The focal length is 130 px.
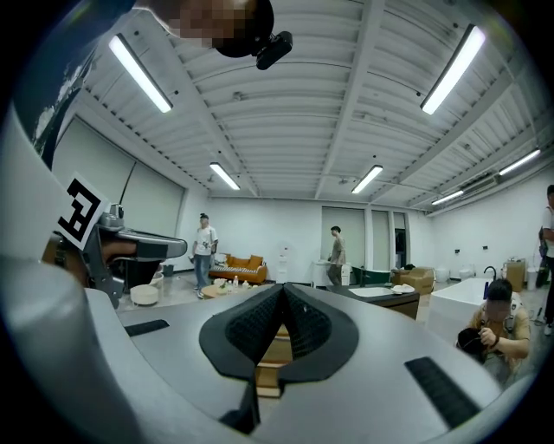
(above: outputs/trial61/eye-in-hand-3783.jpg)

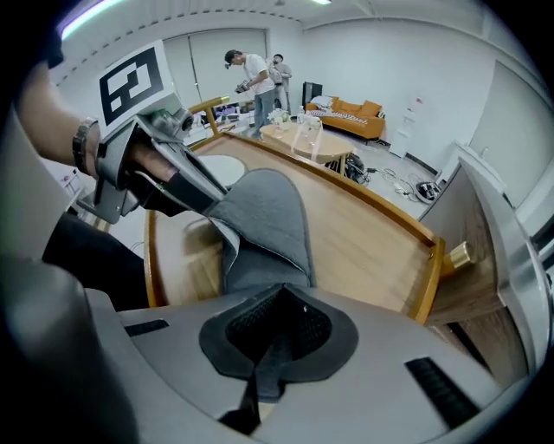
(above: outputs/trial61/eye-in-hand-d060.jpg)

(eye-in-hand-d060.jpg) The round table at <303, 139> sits 87 centimeters from the camera.
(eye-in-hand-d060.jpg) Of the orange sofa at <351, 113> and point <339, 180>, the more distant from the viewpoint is the orange sofa at <351, 113>.
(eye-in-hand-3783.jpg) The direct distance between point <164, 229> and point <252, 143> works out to 317 centimeters.
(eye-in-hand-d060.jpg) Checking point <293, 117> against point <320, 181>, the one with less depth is point <320, 181>.
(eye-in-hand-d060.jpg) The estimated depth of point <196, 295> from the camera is 11 centimeters.
